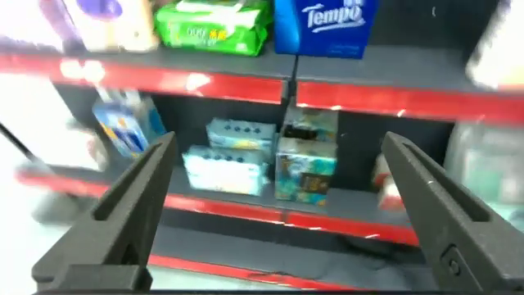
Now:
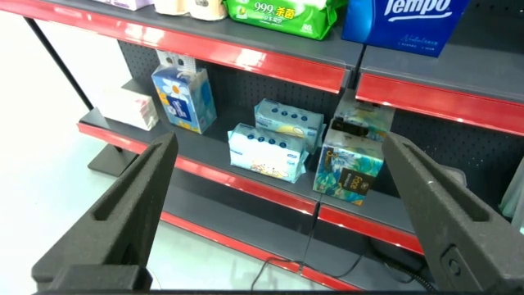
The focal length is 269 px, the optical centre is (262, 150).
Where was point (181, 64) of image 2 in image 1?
[124, 97]
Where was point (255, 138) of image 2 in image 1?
[211, 157]
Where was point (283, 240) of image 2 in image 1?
[260, 254]
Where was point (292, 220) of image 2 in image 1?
[266, 232]
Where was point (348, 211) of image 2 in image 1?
[315, 212]
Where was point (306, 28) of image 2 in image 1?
[241, 46]
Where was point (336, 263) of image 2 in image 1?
[314, 265]
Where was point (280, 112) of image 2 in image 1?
[233, 128]
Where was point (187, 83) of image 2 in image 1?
[132, 113]
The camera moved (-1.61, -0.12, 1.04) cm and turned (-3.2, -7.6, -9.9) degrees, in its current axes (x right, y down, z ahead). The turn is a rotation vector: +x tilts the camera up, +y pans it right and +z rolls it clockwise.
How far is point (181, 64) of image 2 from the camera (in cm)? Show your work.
In image 1: (124, 97)
Lens distortion: small
Without the rotation = (124, 97) rotated by (3.2, 7.6, 9.9) degrees = (176, 65)
Shift in x = 176 - 181 = -5 px, too small to triangulate
Depth by eye ≈ 75.7 cm
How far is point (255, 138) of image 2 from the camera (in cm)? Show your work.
In image 1: (211, 157)
Lens distortion: small
Without the rotation = (211, 157) rotated by (3.2, 7.6, 9.9) degrees = (248, 136)
Shift in x = 248 - 255 = -7 px, too small to triangulate
Depth by eye ≈ 71.1 cm
